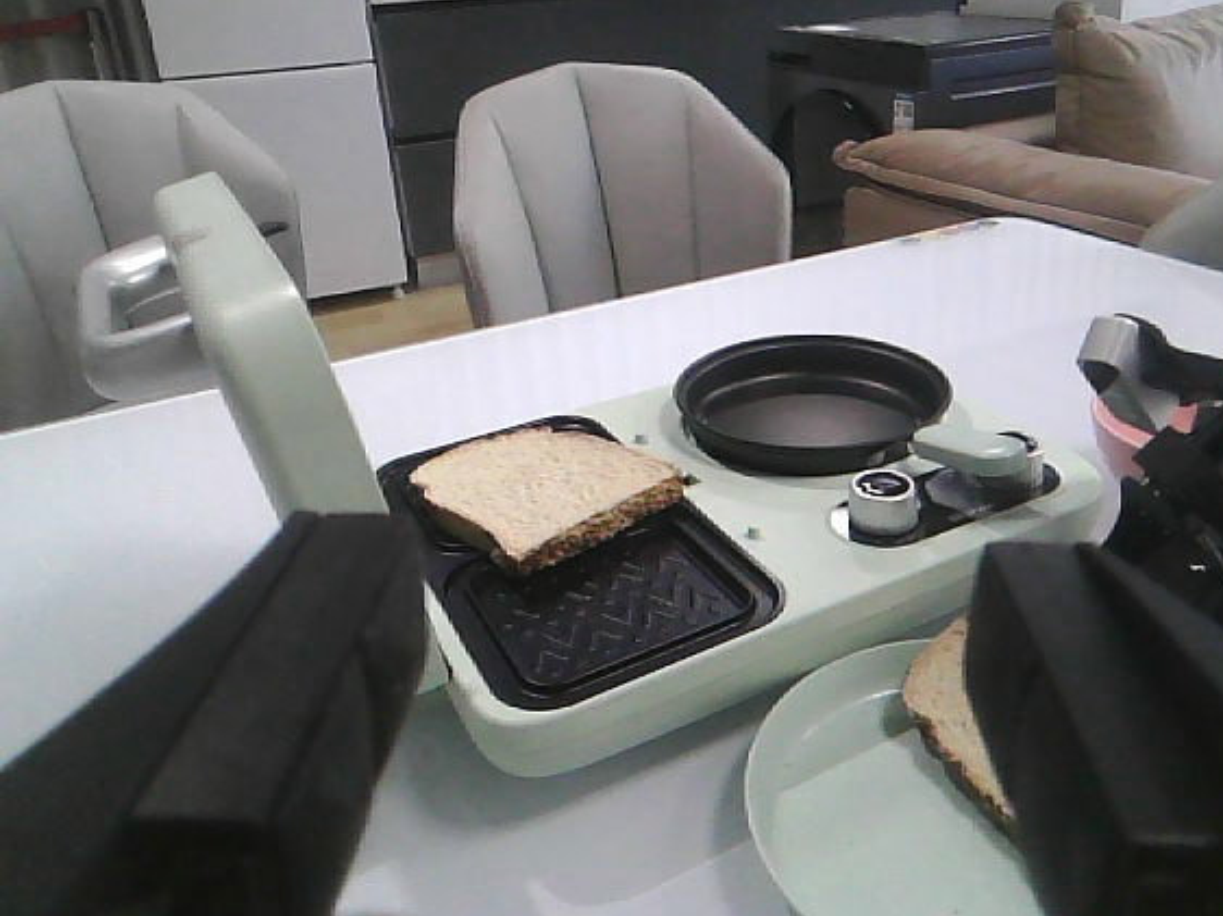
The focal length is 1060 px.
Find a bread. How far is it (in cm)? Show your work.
Location: (534, 494)
Edges: (447, 533), (626, 448)
Apparent span = √((626 − 447)² + (533 − 448)²) = 198 px
Real span ≈ 10.5 cm
Depth = focal length × real span ÷ apparent span = 1060 × 10.5 ÷ 198 = 56.2 cm
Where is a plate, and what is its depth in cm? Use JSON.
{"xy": [862, 827], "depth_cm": 42.2}
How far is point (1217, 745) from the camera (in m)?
0.08
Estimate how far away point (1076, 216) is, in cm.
166.3
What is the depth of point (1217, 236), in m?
1.09
